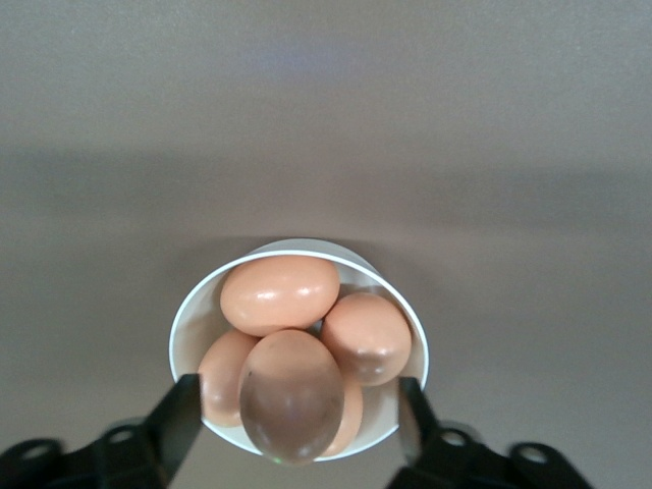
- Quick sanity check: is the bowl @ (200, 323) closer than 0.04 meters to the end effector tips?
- No.
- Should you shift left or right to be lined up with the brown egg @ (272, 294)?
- Left.
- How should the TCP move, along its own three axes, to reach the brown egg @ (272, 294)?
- Left: 0.014 meters / up: 0.037 meters / forward: 0.014 meters.
